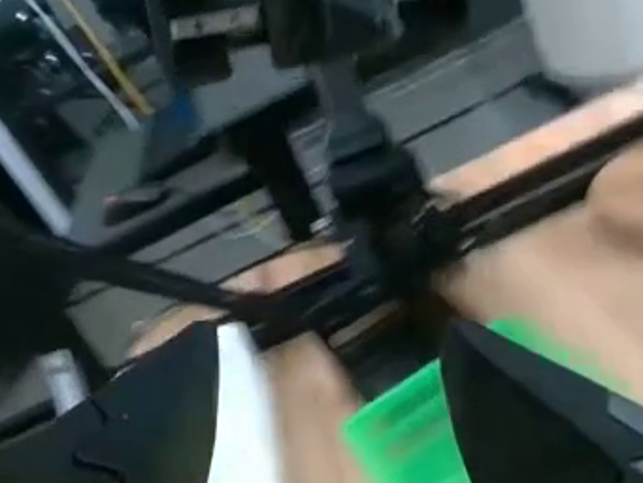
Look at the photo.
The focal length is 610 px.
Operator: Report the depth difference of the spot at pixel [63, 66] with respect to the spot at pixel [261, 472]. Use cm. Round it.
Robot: 288
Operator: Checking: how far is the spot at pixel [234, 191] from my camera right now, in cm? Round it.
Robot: 101
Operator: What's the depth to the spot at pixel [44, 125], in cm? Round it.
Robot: 348
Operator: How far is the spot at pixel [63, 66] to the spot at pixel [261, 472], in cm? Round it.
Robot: 344
